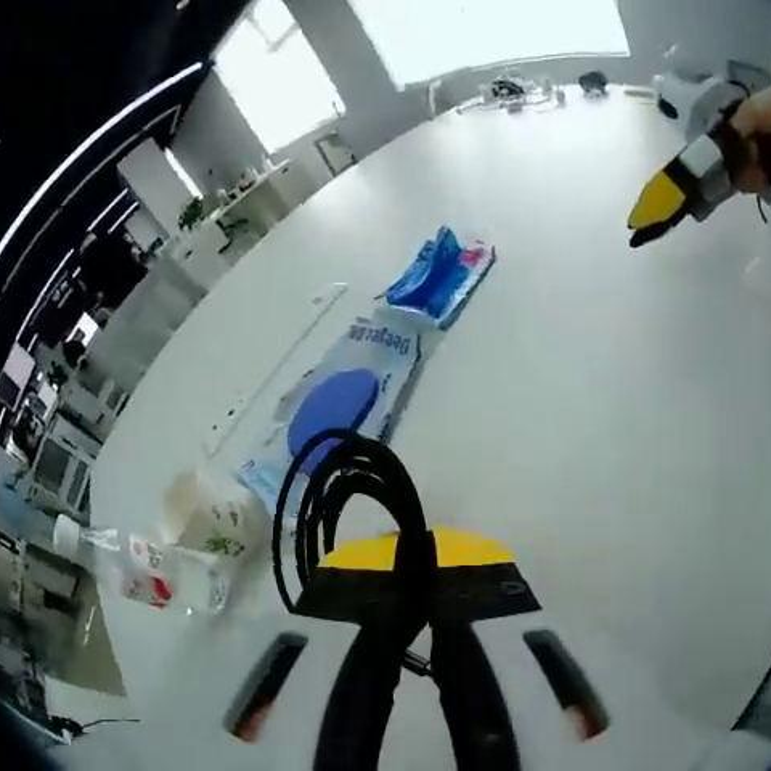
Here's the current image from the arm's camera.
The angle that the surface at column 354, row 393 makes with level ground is 5 degrees.
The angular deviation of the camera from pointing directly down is 46 degrees.
